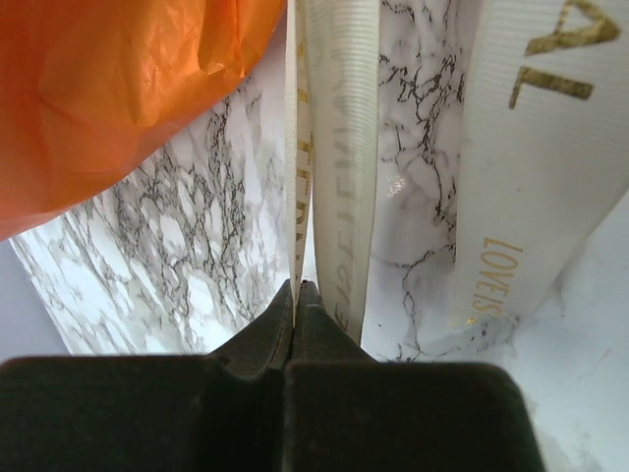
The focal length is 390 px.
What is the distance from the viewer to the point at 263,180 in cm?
16.8

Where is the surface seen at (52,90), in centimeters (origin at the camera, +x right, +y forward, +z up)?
(-8.3, 11.9, 4.7)

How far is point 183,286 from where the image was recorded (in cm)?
25.3

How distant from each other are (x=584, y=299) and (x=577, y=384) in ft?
0.113

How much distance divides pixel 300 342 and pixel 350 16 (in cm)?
7.8

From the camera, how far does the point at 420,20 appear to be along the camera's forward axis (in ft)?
0.347

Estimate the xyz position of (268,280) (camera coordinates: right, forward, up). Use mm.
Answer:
(-25, 198, -20)

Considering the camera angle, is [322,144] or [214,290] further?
[214,290]

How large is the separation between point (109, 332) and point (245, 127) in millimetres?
320

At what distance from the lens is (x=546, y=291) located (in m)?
0.119

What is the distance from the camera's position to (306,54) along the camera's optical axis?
0.323 feet

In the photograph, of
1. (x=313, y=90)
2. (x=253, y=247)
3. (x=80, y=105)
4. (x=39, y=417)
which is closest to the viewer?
(x=39, y=417)

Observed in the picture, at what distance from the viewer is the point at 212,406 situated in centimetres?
3.8

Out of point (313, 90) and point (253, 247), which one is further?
point (253, 247)

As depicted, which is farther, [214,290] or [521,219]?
[214,290]

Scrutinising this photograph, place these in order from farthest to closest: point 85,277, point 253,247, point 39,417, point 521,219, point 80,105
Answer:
point 85,277 → point 253,247 → point 521,219 → point 80,105 → point 39,417

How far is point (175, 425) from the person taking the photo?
3.1 cm

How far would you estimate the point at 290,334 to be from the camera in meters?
0.095

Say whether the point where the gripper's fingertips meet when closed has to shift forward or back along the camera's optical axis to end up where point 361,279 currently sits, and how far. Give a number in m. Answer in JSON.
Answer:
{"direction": "back", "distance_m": 0.029}

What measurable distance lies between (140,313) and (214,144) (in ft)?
0.660

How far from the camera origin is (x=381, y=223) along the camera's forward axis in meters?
0.143

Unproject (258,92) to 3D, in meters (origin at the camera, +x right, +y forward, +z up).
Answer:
(-0.022, 0.148, 0.057)

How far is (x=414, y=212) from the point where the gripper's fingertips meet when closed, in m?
0.052

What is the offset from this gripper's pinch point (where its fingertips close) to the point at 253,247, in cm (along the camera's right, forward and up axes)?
(-2.6, 4.3, 1.5)

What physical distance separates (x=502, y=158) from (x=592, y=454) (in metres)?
0.110

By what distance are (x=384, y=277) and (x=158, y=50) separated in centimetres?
11.2

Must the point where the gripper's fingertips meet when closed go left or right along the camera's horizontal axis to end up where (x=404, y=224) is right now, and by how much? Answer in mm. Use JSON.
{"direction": "right", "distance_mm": 38}
